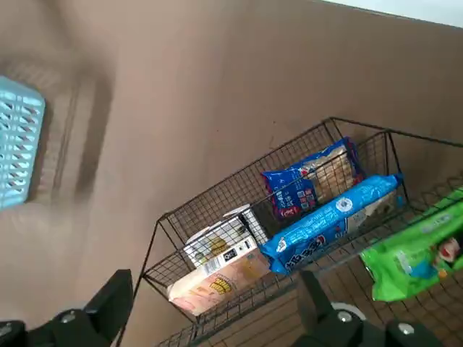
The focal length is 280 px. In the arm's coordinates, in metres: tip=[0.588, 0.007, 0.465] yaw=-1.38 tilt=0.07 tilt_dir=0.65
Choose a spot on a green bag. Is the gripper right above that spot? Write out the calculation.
Green bag: pixel (416, 253)
Going straight down, the gripper lands at: (235, 188)
Offset right in the image: about 0.149 m
Offset up in the image: about -0.011 m
Image right, in the arm's axes = (cos(yaw), sin(yaw)) = (cos(-1.38), sin(-1.38)) = (0.190, -0.982)
Image up, in the arm's axes = (-sin(yaw), cos(yaw)) = (0.982, 0.190)
Move = offset right * image right + offset up * image up = 0.149 * (0.190, -0.982) + (-0.011) * (0.982, 0.190) = (0.018, -0.148) m
Goal = tip + move = (0.588, 0.007) + (0.018, -0.148) = (0.606, -0.141) m
Length of the move = sqrt(0.018^2 + (-0.148)^2) = 0.149 m
Lined up (within 0.02 m)? 0.149 >= 0.02, so no
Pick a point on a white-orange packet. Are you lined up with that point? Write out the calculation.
White-orange packet: pixel (217, 264)
Going straight down, the gripper lands at: (235, 188)
Offset right in the image: about -0.024 m
Offset up in the image: about -0.093 m
Image right, in the arm's axes = (cos(yaw), sin(yaw)) = (cos(-1.38), sin(-1.38)) = (0.190, -0.982)
Image up, in the arm's axes = (-sin(yaw), cos(yaw)) = (0.982, 0.190)
Move = offset right * image right + offset up * image up = -0.024 * (0.190, -0.982) + (-0.093) * (0.982, 0.190) = (-0.096, 0.006) m
Goal = tip + move = (0.588, 0.007) + (-0.096, 0.006) = (0.492, 0.013) m
Length of the move = sqrt((-0.096)^2 + 0.006^2) = 0.096 m
Lined up (within 0.02 m)? 0.096 >= 0.02, so no
